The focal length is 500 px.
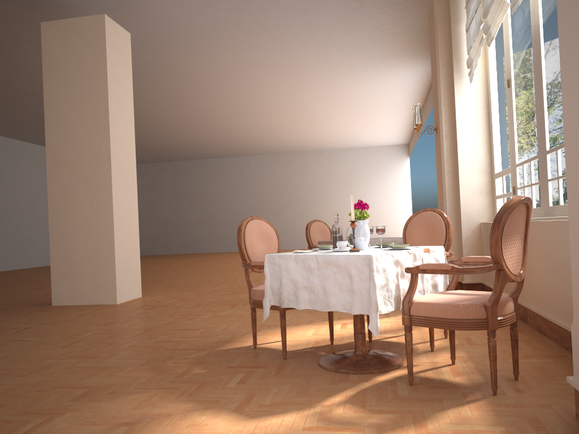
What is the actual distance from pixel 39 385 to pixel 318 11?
6.31m

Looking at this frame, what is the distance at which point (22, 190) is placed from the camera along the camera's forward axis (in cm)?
1569

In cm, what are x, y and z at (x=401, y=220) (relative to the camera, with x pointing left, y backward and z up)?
(-446, -1991, 10)

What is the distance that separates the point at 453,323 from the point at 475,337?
133cm

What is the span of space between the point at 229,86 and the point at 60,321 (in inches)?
281

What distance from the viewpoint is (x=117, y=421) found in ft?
7.33

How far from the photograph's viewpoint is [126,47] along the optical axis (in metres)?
6.75

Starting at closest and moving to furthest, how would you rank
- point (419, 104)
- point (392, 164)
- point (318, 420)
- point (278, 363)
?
point (318, 420) → point (278, 363) → point (419, 104) → point (392, 164)

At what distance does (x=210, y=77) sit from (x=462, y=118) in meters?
6.14

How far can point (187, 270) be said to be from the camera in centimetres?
1131

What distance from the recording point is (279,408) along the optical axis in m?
2.31

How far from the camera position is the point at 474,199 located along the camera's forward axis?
5517 millimetres

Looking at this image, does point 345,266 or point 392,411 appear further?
point 345,266

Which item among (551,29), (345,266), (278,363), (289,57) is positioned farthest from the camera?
(289,57)

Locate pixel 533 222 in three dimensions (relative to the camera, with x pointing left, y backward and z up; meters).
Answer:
(-1.76, -3.62, 0.01)

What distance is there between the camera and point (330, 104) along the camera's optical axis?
12969 millimetres

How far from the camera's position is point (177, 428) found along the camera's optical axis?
6.97ft

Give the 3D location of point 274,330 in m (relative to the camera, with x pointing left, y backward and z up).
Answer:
(0.12, -4.10, -0.88)

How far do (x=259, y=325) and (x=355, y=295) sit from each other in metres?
1.95

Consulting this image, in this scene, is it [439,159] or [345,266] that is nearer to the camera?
[345,266]

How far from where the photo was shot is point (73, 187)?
6.31 metres

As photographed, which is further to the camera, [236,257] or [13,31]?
[236,257]

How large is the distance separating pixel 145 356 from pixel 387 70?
8551 mm
